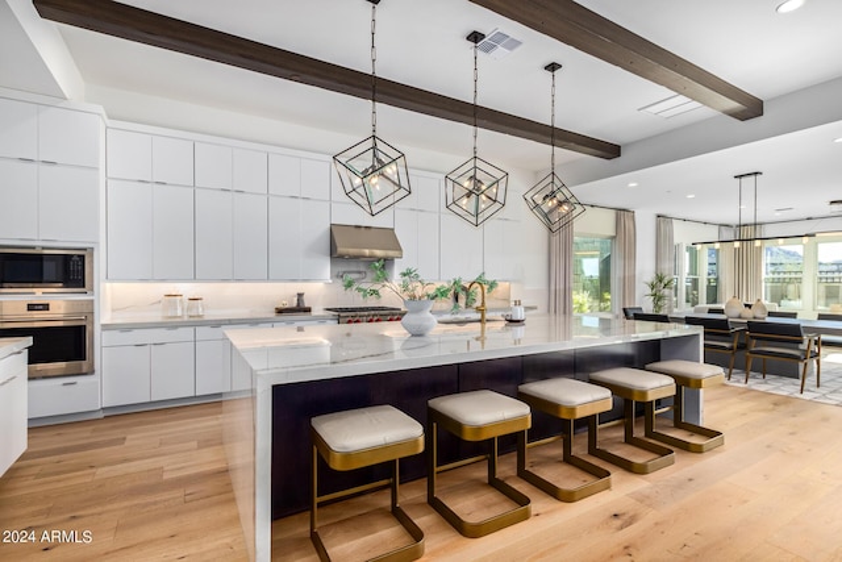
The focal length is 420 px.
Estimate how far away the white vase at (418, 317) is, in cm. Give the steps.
Endpoints: (418, 299), (418, 336)
Real span ~ 23.9 cm
Span in pixels = 336 - 299 = 37 px
Depth = focal length * real span / span in pixels = 420 * 23.9 / 37 = 271.3 cm
